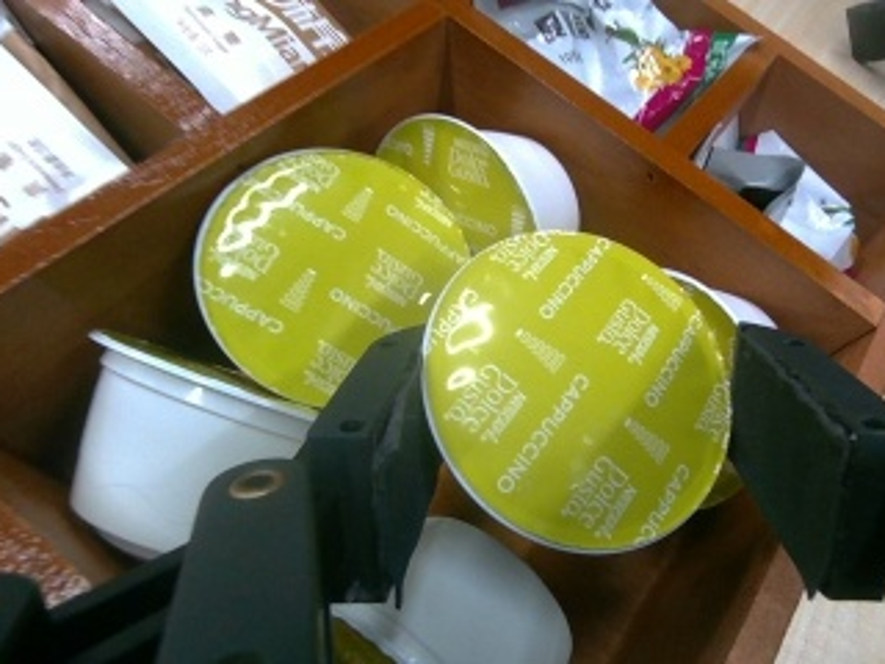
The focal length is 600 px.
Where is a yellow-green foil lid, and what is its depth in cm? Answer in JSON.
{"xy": [330, 250], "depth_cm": 11.7}
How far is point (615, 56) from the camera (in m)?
0.160
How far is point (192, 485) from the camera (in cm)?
9.0
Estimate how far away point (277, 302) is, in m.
0.111
